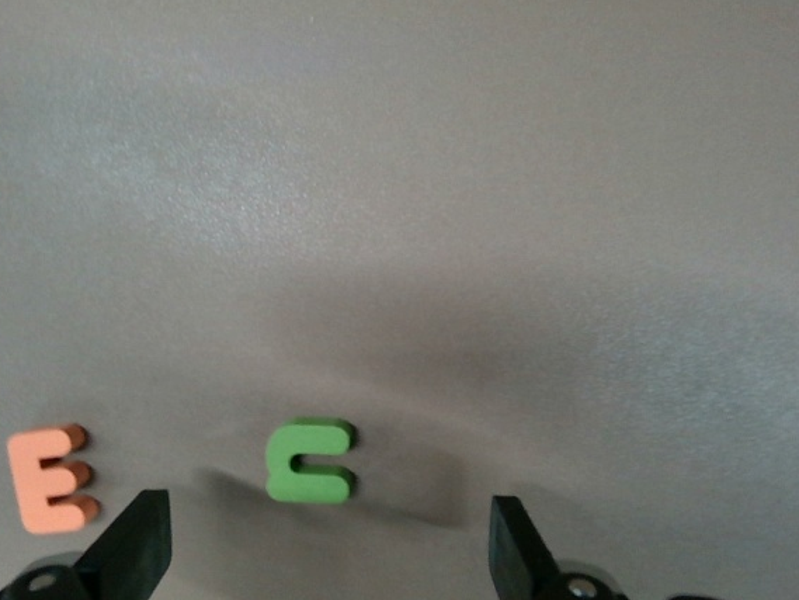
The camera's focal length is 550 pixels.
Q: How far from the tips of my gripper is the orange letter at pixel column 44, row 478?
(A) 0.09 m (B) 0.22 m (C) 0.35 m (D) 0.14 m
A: A
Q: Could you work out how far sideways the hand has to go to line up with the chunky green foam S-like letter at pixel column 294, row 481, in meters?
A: 0.01 m left
